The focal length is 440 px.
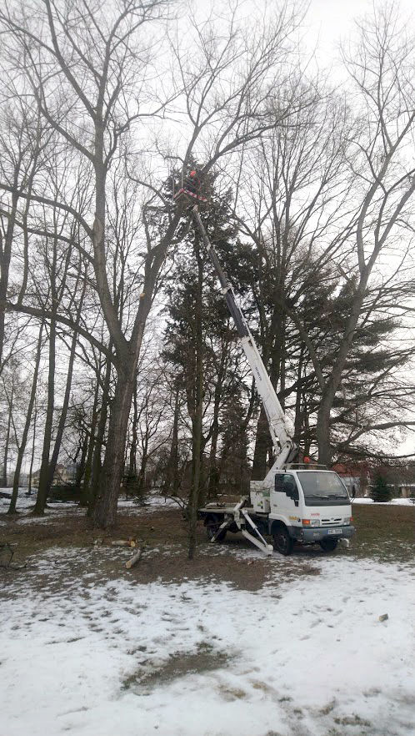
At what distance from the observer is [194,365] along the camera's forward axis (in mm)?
10570

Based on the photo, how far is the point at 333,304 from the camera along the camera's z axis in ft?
58.3

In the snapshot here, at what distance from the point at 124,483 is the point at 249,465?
1244 centimetres

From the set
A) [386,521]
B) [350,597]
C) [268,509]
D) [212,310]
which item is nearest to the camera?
[350,597]

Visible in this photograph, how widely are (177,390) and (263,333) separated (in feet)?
25.9

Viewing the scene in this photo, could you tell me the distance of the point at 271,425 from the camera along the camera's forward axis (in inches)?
473

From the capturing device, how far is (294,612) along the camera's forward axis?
615 cm

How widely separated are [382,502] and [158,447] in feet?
55.6

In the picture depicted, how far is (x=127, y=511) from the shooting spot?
69.5 ft

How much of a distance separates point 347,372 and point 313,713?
53.0ft

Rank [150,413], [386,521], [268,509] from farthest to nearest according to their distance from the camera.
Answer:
[150,413], [386,521], [268,509]

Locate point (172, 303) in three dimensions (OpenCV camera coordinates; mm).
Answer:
(-1437, -2620, 17797)

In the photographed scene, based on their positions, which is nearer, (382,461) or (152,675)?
(152,675)

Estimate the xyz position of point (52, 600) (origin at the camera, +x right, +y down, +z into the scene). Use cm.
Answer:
(-237, 354, 670)

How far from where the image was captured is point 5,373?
29.4 m

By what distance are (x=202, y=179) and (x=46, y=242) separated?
7.76 meters

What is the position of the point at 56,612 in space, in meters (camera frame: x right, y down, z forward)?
(-2.10, 3.40, 6.11)

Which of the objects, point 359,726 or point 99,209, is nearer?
point 359,726

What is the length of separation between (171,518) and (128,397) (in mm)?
6719

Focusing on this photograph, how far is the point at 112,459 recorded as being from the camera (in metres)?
13.2

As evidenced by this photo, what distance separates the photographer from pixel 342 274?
56.2 feet

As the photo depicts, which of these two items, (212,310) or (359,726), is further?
(212,310)

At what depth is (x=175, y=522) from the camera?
16438 mm
